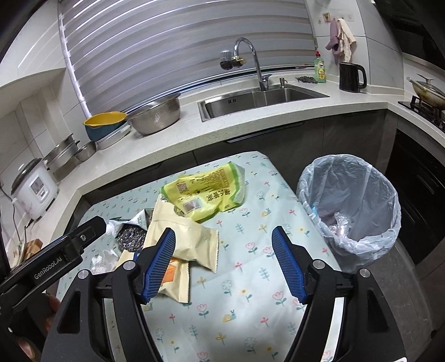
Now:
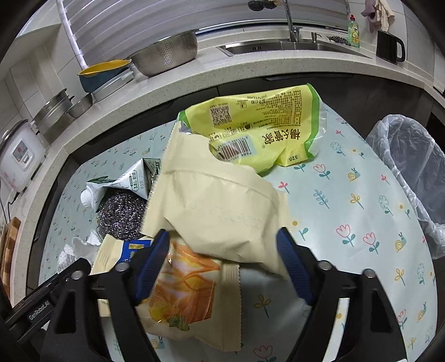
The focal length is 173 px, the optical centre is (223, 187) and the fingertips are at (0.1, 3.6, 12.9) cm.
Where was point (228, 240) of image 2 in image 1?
[180, 248]
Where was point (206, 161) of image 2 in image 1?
[172, 216]
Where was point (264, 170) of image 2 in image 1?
[208, 215]
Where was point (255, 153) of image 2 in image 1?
[202, 206]
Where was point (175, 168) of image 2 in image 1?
[158, 219]
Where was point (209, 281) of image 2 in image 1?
[173, 265]
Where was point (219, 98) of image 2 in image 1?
[181, 179]
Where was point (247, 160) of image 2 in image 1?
[198, 211]
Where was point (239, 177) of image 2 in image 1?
[185, 222]
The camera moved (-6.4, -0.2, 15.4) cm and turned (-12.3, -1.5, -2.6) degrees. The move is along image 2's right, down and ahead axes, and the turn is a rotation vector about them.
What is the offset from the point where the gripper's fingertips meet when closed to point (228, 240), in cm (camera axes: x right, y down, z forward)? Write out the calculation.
Match in image 1: (180, 248)
Lens distortion: too large to triangulate
Estimated depth ≈ 10.1 cm
Right of the camera = (x − centre x) × depth ÷ focal length = (228 − 223) × 10.1 ÷ 173 = 0.3 cm
Down from the camera = (y − centre y) × depth ÷ focal length = (240 − 187) × 10.1 ÷ 173 = 3.1 cm
Offset = (right, down, depth) − fingertips = (0.3, 3.1, 10.1) − (0.1, 3.6, 12.9) = (0.2, -0.5, -2.8) cm
If I closed now, would that point be between the fingertips? maybe
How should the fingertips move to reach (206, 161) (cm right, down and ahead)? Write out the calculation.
Match in image 1: (172, 216)
Lens distortion: too large to triangulate
Estimated depth ≈ 11.7 cm
Right of the camera = (x − centre x) × depth ÷ focal length = (206 − 223) × 11.7 ÷ 173 = -1.1 cm
Down from the camera = (y − centre y) × depth ÷ focal length = (161 − 187) × 11.7 ÷ 173 = -1.8 cm
Offset = (right, down, depth) − fingertips = (-1.1, -1.8, 11.7) − (0.1, 3.6, 12.9) = (-1.2, -5.4, -1.2) cm
If I closed now, would that point be between the fingertips? no
